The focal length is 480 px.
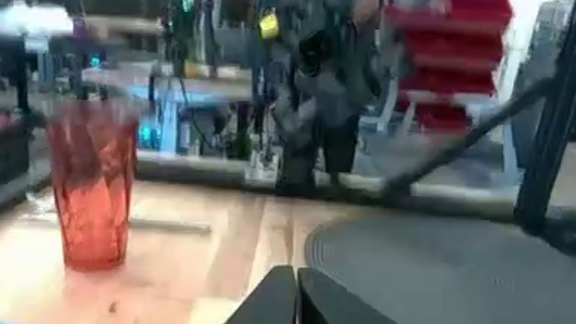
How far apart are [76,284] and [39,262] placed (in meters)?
0.066

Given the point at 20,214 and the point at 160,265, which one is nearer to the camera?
the point at 160,265

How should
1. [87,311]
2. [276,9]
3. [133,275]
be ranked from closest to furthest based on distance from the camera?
[87,311], [133,275], [276,9]

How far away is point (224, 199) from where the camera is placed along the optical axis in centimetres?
73.2

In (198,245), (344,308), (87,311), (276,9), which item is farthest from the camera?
(276,9)

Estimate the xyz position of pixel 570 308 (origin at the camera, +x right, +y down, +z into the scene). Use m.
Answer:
(0.297, 0.155, 0.512)

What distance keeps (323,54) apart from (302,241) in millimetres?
233

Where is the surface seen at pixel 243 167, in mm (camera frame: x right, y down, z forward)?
(-77, 10, 821)

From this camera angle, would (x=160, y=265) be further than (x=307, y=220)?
No

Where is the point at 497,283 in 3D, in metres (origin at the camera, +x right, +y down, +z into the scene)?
(0.238, 0.139, 0.554)

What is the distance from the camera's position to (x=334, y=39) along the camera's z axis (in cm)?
60.5

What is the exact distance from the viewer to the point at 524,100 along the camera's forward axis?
0.745 metres

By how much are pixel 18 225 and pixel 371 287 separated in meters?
0.426

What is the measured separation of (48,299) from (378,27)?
1.583ft

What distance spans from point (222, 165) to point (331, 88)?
299mm

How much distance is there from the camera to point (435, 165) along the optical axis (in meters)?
0.764

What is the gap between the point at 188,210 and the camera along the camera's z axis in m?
0.673

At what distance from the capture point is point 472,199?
79.5cm

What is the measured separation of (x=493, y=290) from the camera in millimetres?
535

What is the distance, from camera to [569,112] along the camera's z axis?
719mm

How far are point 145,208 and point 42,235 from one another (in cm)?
14.9

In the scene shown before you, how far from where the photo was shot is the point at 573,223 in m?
0.777
